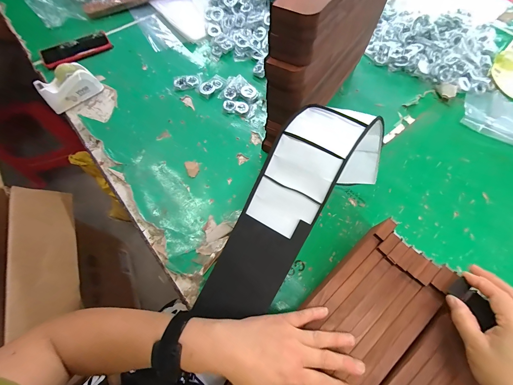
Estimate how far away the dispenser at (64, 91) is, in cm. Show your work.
Edges: (45, 101), (90, 72)
Actual span ≈ 12.0 cm
Span in pixels = √((90 − 45)² + (101 − 72)²) = 54 px
Focal length ≈ 240 px
Distance from the camera = focal length × actual span / span in pixels = 240 × 12.0 / 54 = 53.3 cm
